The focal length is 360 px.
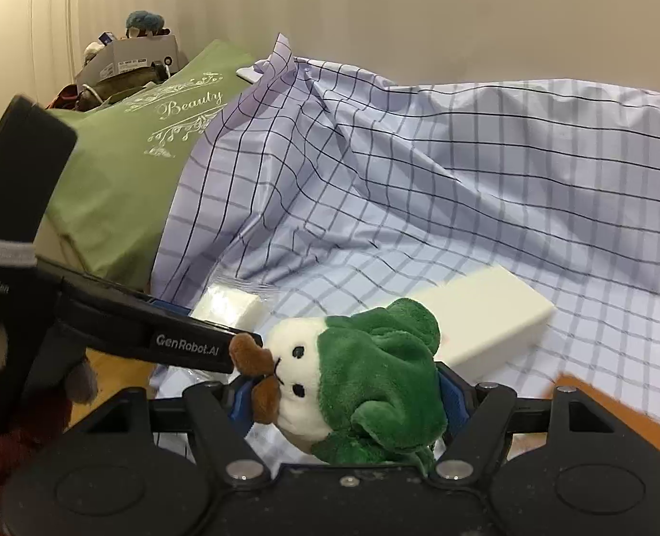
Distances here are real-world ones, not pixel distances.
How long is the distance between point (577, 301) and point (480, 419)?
419 millimetres

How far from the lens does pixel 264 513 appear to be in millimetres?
45

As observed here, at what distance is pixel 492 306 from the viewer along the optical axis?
31.9 centimetres

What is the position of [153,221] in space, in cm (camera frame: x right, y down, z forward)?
(-20.5, -5.5, 37.8)

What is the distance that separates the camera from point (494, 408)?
2.97 inches

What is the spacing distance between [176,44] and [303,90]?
21.09 inches

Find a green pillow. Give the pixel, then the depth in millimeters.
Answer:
(136, 155), 395 millimeters

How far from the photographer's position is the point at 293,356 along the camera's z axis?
118mm

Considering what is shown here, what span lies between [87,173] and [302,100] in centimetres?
35.8

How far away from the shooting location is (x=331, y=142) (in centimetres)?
55.7

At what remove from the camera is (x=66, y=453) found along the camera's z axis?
0.161 feet

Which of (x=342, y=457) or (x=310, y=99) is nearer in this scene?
(x=342, y=457)

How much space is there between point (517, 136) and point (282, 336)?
1.417ft

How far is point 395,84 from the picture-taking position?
0.52 m

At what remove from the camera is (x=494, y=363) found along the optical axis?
0.30m

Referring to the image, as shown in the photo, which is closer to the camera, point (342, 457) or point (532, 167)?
point (342, 457)

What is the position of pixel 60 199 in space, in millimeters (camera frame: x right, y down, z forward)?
(-346, -90, 356)

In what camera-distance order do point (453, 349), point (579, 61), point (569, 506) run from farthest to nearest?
point (579, 61) > point (453, 349) > point (569, 506)
